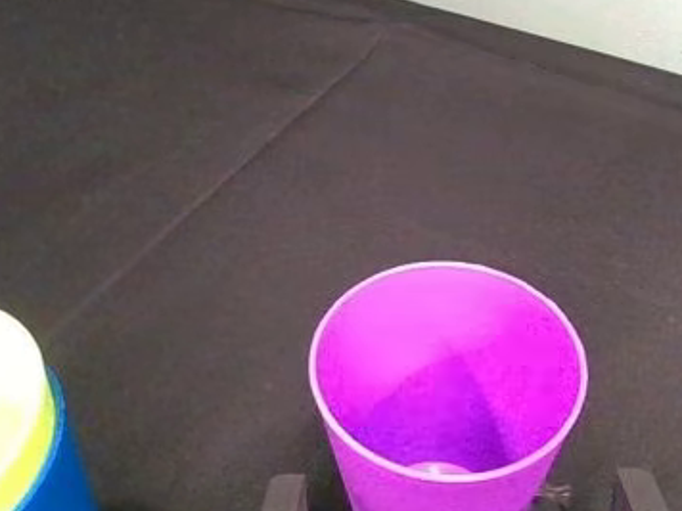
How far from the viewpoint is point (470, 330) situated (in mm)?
204

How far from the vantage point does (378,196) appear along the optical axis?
342mm

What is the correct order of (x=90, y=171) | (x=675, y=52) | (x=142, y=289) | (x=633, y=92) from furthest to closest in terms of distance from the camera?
(x=675, y=52) > (x=633, y=92) > (x=90, y=171) > (x=142, y=289)

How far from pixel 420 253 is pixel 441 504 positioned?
0.17m

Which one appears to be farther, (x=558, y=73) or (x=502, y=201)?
(x=558, y=73)

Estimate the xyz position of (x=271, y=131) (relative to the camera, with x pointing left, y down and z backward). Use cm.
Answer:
(3.4, -6.2, -38.1)

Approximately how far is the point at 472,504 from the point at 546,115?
0.27 m

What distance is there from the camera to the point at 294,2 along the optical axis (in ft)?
1.57

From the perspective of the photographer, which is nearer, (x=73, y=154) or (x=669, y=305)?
(x=669, y=305)

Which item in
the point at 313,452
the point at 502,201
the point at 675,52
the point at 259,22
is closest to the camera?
the point at 313,452

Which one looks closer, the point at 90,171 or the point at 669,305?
the point at 669,305

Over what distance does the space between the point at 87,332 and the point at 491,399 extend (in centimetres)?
16.0

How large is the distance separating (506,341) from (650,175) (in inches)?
7.38

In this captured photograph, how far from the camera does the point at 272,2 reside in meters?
0.48

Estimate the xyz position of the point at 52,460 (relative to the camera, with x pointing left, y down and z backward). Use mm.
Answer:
(59, 42, -161)

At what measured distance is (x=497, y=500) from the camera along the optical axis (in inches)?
6.29

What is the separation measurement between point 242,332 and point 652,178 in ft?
0.66

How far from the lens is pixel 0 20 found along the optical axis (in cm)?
47.5

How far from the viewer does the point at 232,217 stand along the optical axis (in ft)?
1.10

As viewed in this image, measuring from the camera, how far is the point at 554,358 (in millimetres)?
182

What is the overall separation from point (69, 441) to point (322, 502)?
0.298 feet

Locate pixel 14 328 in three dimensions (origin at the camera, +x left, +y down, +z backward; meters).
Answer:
(0.069, 0.016, -0.168)

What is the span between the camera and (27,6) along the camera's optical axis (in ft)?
1.60
